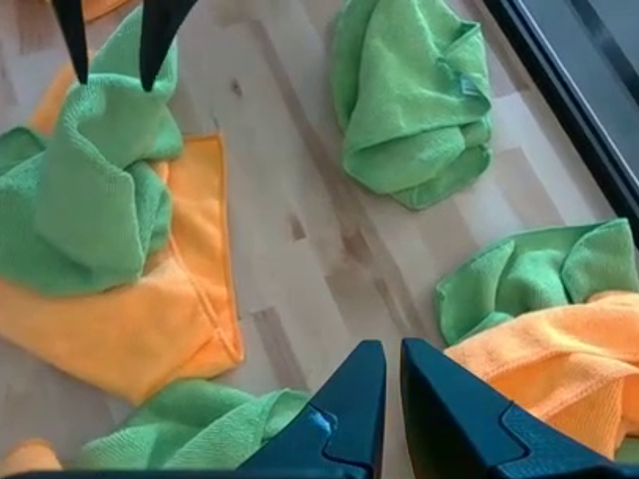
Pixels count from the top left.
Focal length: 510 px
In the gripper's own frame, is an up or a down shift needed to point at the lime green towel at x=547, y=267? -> down
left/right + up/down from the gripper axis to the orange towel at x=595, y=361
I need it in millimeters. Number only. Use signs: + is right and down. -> (141, 104)
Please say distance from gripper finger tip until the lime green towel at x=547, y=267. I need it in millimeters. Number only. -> 344
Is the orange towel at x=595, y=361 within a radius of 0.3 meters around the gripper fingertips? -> yes
